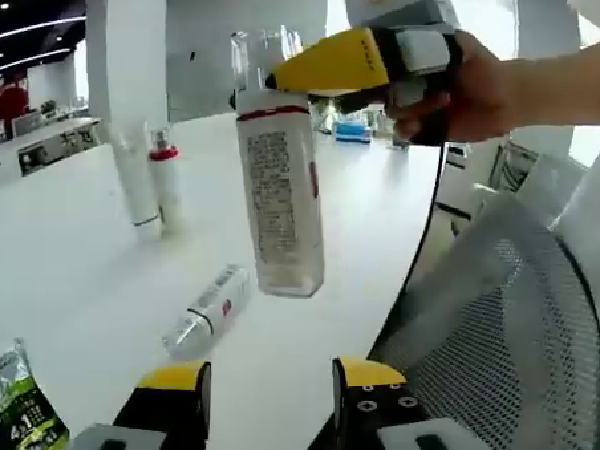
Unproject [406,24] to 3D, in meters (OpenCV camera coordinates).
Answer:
(0.074, -0.130, 0.139)

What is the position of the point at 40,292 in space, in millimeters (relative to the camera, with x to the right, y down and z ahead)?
(-337, 88, 241)

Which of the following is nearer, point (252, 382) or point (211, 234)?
point (252, 382)

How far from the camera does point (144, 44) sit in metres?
2.00

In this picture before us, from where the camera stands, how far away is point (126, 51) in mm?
1887

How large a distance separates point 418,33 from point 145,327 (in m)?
0.32

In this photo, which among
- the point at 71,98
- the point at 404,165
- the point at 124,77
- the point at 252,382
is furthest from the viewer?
the point at 71,98

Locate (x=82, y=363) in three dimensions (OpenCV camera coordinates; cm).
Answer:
(-20.3, 13.3, 18.3)

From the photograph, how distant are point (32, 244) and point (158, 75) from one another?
2725 mm

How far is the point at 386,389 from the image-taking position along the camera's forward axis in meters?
0.08

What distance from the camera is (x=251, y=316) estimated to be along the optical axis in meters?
0.27

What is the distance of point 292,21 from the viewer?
2.23 meters

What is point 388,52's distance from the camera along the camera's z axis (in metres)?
0.11

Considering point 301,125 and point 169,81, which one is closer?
point 301,125

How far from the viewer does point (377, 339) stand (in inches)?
10.25

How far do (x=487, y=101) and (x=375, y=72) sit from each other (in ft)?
0.45

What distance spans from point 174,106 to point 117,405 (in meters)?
3.86

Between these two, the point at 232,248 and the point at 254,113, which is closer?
the point at 254,113

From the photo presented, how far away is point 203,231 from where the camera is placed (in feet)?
1.31

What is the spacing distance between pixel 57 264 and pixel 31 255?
0.278 feet

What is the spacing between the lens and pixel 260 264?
120mm

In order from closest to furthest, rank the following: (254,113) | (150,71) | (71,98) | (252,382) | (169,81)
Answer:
(254,113) → (252,382) → (150,71) → (169,81) → (71,98)

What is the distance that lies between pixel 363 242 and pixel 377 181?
0.27m
